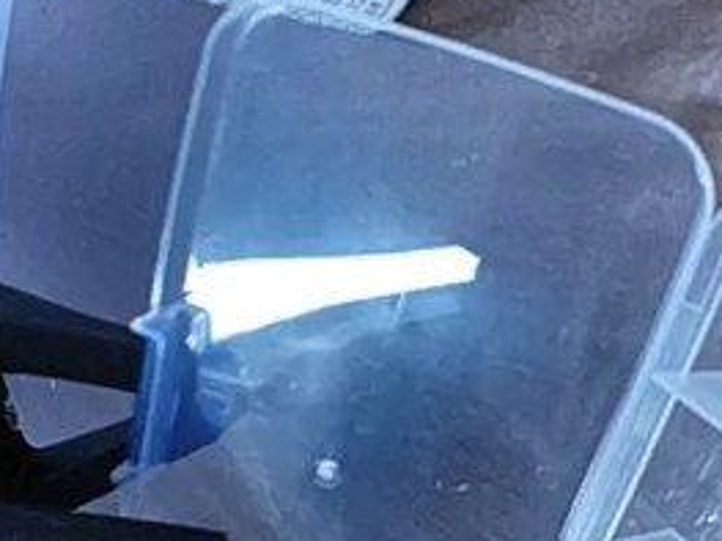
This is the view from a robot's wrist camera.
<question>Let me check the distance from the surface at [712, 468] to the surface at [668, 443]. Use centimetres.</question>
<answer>approx 0.7 centimetres</answer>
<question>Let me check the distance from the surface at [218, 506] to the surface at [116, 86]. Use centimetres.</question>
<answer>approx 22.6 centimetres</answer>
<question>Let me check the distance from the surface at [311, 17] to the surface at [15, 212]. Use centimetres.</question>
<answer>approx 37.7 centimetres</answer>
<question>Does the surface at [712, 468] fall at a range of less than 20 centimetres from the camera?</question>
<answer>Yep.</answer>
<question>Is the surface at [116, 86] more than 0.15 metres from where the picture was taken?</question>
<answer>Yep.</answer>
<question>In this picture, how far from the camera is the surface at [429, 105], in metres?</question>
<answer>Estimated at 0.137 metres.</answer>
